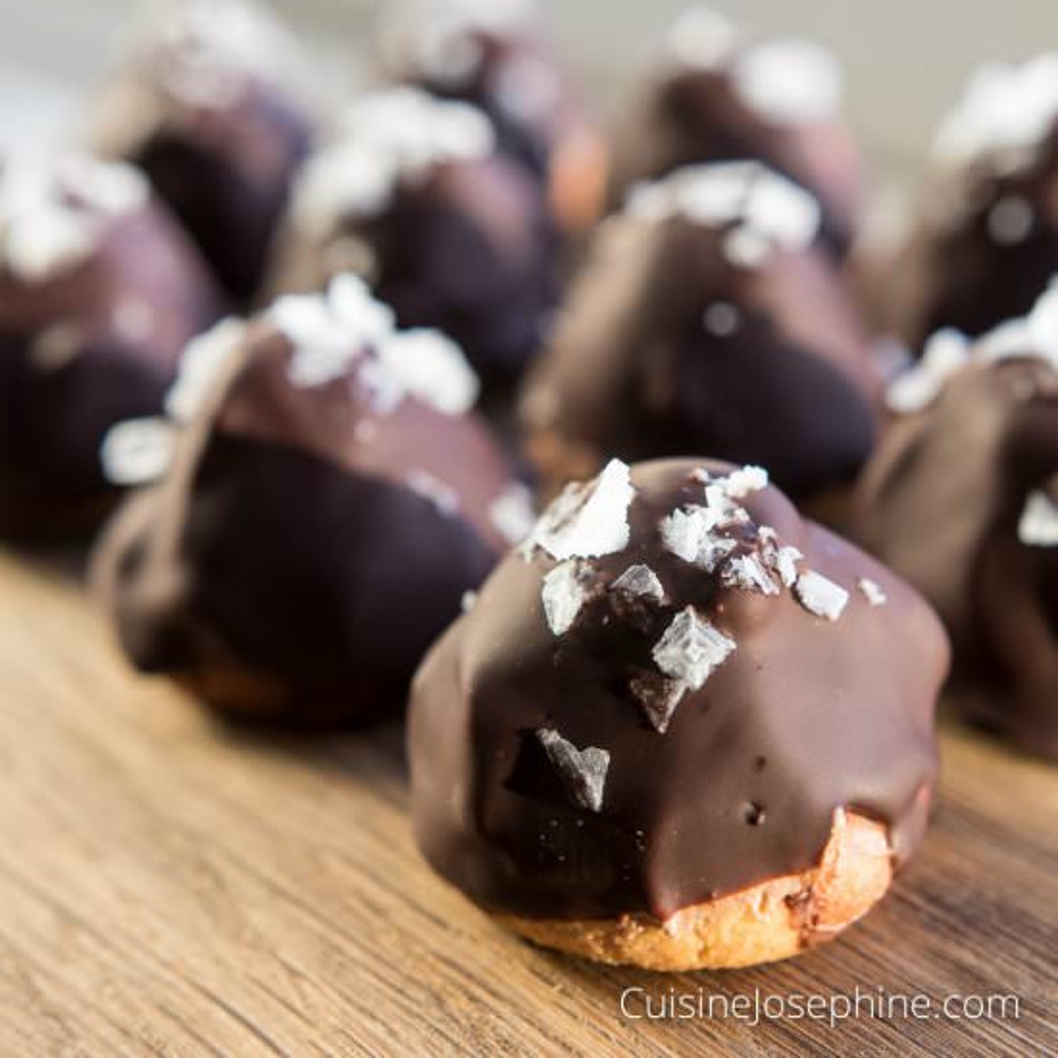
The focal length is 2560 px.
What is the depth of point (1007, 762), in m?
0.26
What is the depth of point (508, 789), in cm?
22.2
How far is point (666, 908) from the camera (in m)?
0.22
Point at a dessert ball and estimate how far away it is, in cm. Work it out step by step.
Pixel: (680, 726)
Opposite edges: (414, 814), (945, 641)
Size in pixels = √((945 - 414)² + (814 - 641)²) = 558 px
Physical size ≈ 4.8 cm
Distance from the camera = focal length · physical size / size in pixels = 2560 · 4.8 / 558 = 22.0 cm
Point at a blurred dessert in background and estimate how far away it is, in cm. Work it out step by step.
Pixel: (306, 514)
Opposite edges: (199, 695), (414, 333)
Size in pixels = √((414 - 199)² + (695 - 333)²) = 421 px
Physical size ≈ 4.2 cm
Distance from the camera = focal length · physical size / size in pixels = 2560 · 4.2 / 421 = 25.5 cm
